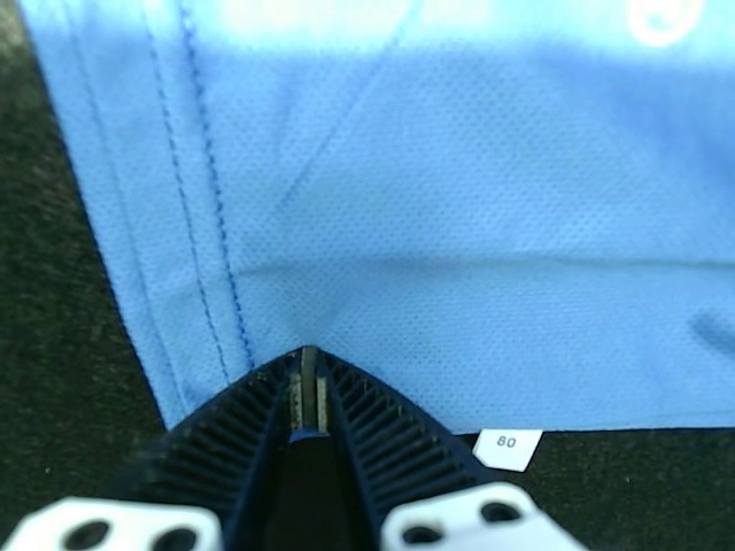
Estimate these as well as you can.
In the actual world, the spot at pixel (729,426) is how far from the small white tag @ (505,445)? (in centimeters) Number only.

6.2

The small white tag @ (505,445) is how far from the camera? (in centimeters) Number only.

14.2

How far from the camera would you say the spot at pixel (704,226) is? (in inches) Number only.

4.7

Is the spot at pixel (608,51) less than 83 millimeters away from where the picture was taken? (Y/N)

N

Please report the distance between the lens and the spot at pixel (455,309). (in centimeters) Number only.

12.5

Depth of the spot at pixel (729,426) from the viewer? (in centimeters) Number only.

14.3

